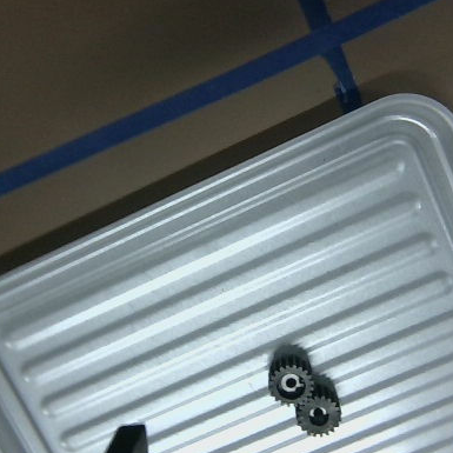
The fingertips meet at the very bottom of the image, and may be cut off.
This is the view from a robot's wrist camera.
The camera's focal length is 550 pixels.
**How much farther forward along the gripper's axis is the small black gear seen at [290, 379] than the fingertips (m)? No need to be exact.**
0.10 m.

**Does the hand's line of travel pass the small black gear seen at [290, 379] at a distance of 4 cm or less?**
Yes.

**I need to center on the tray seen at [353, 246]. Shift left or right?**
Right.

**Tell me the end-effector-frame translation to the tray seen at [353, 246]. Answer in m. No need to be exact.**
Right 0.03 m, up 0.04 m, forward 0.10 m.

